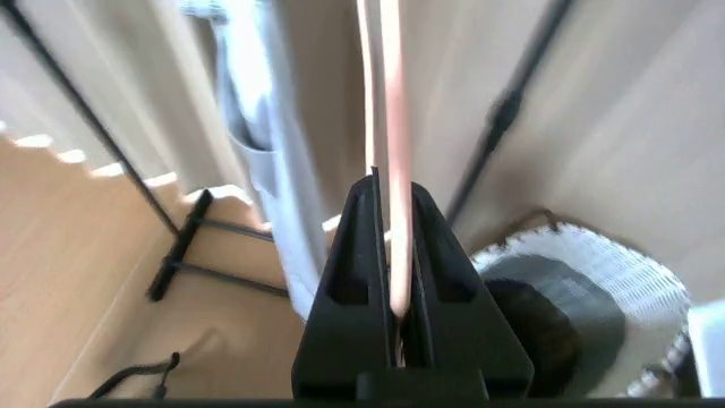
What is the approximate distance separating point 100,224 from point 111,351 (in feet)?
1.326

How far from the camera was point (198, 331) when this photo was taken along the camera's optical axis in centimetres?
102.0

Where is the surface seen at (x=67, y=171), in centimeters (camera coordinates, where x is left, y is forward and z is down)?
(99.5, 122.1, -10.7)

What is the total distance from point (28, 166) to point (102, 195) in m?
0.295

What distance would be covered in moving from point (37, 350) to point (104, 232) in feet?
1.167

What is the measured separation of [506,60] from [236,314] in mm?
933

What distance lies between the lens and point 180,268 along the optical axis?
1.096 metres

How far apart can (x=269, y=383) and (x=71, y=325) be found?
0.586m

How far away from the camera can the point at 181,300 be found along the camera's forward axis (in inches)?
41.65

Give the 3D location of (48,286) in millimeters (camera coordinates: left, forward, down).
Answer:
(920, 1057, 245)

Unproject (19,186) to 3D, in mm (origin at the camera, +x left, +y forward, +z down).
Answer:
(1128, 1189, -55)

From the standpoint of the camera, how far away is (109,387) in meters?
0.932

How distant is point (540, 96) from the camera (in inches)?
25.95

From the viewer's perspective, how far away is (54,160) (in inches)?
48.62

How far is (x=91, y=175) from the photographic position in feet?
4.000

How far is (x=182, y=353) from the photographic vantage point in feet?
3.252

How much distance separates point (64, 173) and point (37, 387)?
0.663 meters

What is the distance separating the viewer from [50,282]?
106.2 cm
